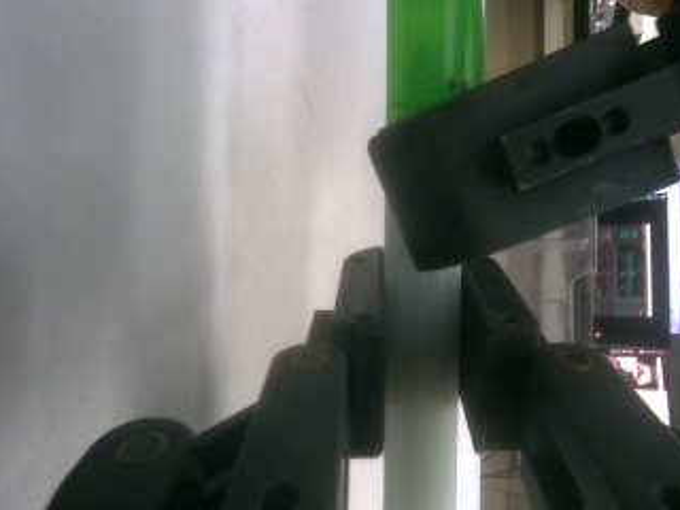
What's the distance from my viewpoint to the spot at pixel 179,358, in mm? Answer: 107 millimetres
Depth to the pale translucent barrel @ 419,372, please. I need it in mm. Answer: 82 millimetres
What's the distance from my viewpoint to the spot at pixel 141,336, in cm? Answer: 10 centimetres
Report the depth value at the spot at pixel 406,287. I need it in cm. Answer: 8 centimetres
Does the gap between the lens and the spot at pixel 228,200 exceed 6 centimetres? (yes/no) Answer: yes
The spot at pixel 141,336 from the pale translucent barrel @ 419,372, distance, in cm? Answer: 6 centimetres
